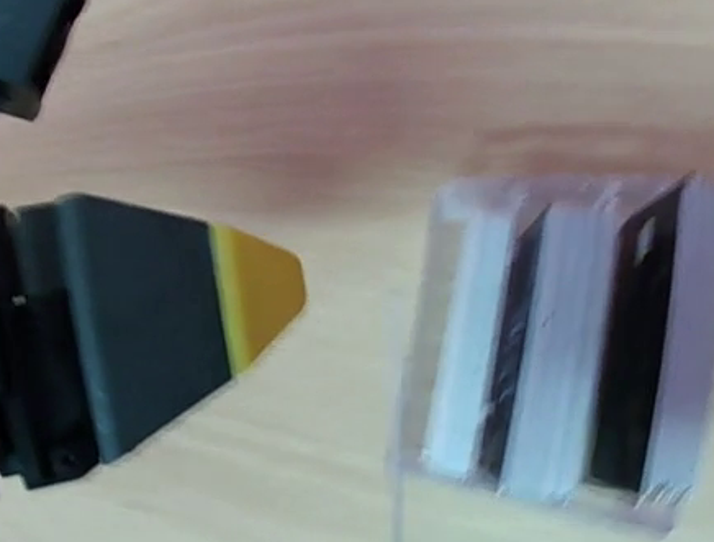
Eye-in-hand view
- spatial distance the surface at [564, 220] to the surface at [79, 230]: 0.133 metres.
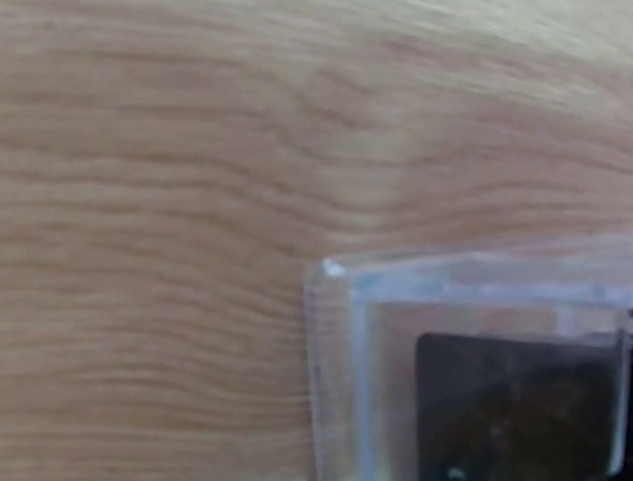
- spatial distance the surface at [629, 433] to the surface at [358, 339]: 0.045 metres.
